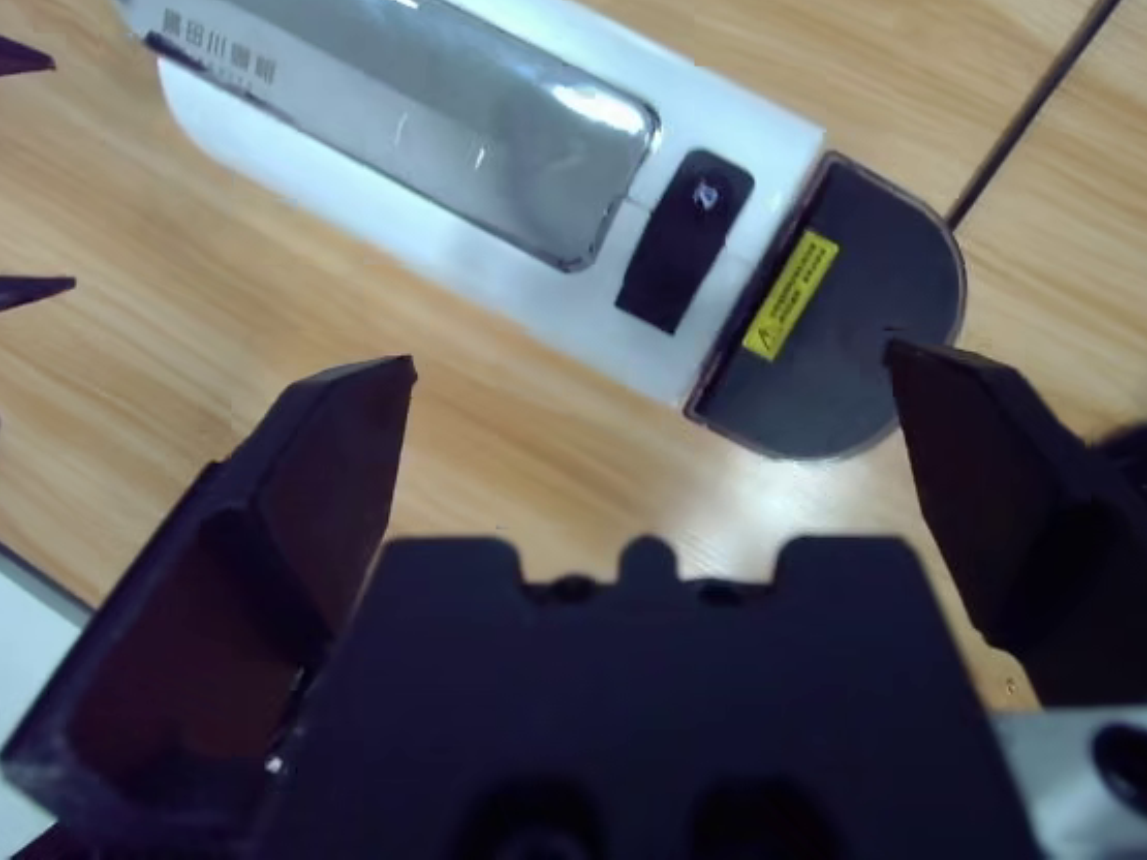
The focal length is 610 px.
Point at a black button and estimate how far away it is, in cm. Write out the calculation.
Pixel: (680, 249)
Edges: (643, 318), (722, 159)
Span in pixels = sqrt((722 - 643)^2 + (318 - 159)^2) = 178 px
True span ≈ 4.7 cm
Distance from the camera = focal length * true span / span in pixels = 610 * 4.7 / 178 = 16.1 cm
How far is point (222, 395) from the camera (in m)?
0.430
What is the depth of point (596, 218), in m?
0.165
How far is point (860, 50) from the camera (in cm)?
35.6
